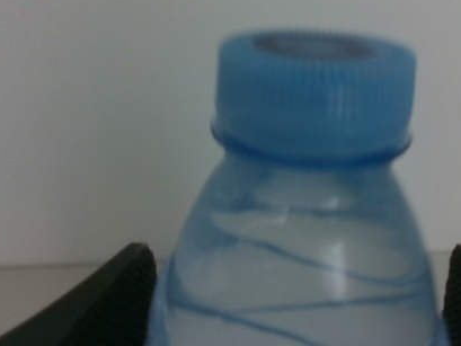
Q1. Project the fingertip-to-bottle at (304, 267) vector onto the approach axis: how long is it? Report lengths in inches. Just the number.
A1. 5

